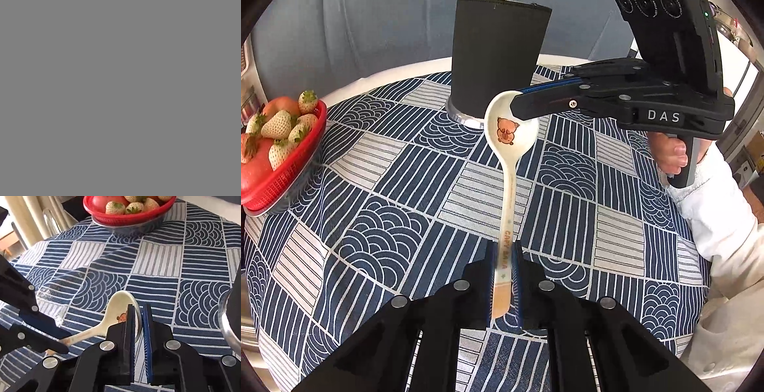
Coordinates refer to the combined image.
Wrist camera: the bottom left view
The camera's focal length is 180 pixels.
[INFO] the spoon near (116, 304) depth (from camera) (centimetres): 13.9
[INFO] the spoon near (116, 304)–the basket near (129, 218) distance (centimetres): 17.6
[INFO] the basket near (129, 218) observed depth (centimetres): 26.4
